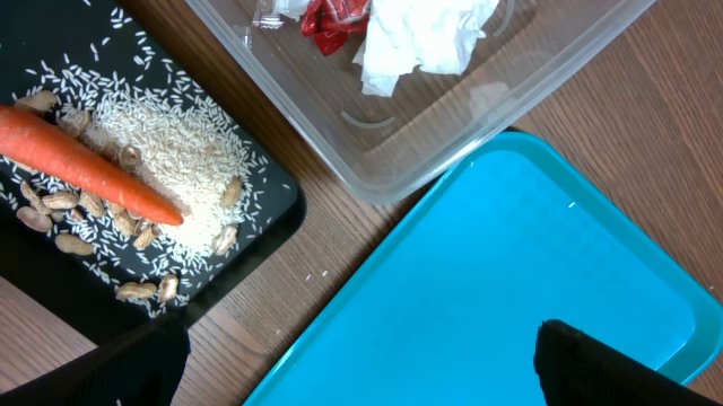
1. Identify whether the end effector should move up or down in the wrist image to point at the black tray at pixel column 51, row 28.
Up
2. How far apart are the jaw tips and the carrot?
250 mm
3. You're trying to reach the black tray. Move left or right?
Left
4. What's the forward offset of the black tray from the fingertips along the tool axis?
190 mm
